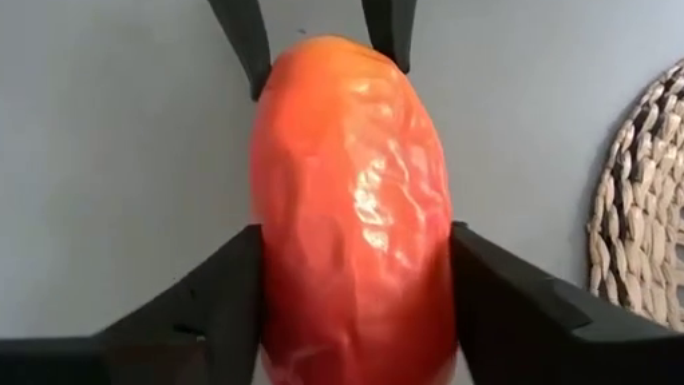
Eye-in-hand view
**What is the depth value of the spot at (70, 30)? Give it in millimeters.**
170

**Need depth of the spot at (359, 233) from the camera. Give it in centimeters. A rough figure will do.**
9

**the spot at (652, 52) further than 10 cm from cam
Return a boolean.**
True

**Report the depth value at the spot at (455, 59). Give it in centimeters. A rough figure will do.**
19

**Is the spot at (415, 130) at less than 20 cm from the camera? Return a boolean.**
True

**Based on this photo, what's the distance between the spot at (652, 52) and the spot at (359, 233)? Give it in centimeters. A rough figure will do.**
20

